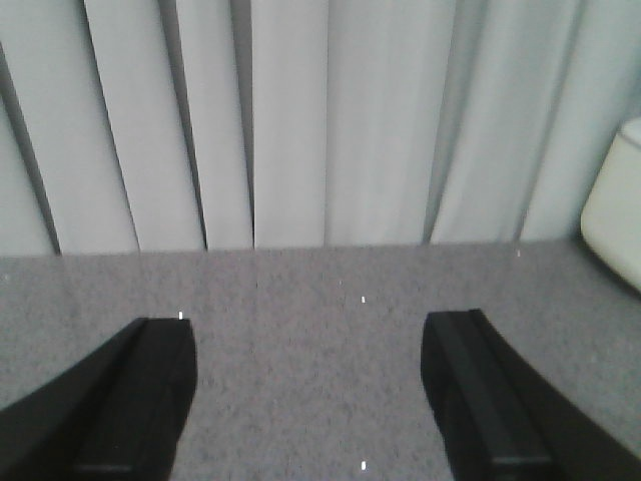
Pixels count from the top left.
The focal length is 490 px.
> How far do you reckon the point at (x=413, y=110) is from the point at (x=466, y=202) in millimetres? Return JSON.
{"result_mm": 151}
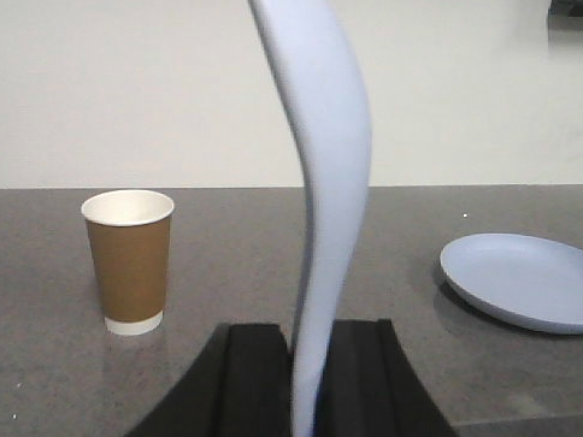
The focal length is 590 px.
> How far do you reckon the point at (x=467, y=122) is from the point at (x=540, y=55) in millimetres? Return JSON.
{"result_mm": 162}
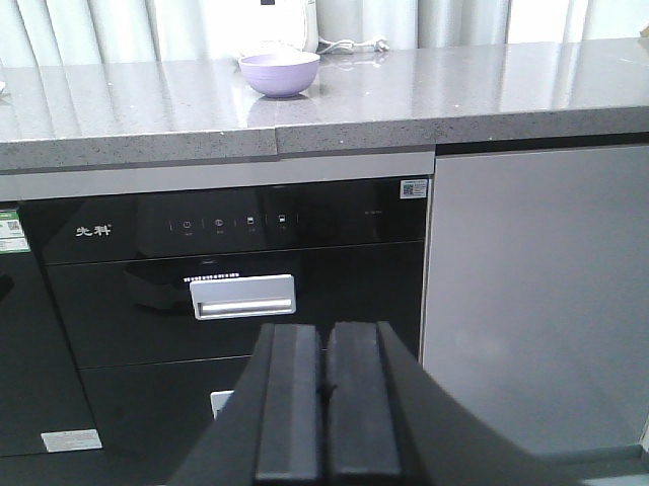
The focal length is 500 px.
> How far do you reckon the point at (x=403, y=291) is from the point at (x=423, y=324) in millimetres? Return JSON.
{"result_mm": 80}
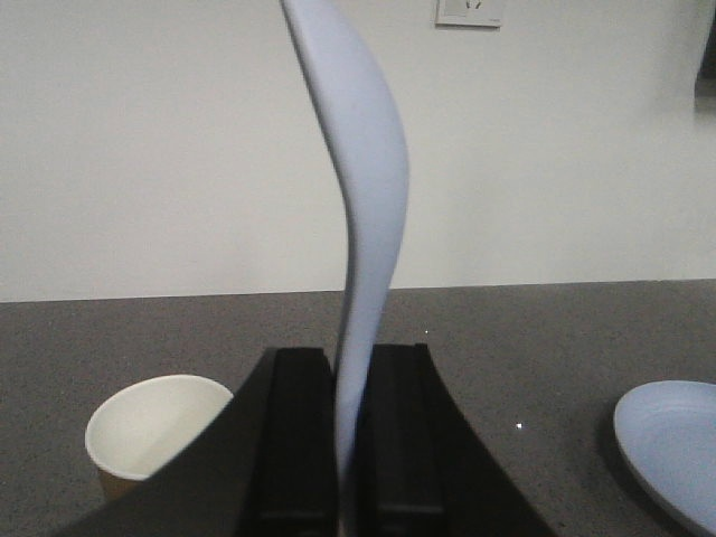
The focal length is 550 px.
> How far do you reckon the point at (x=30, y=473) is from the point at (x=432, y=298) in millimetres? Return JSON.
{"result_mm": 508}
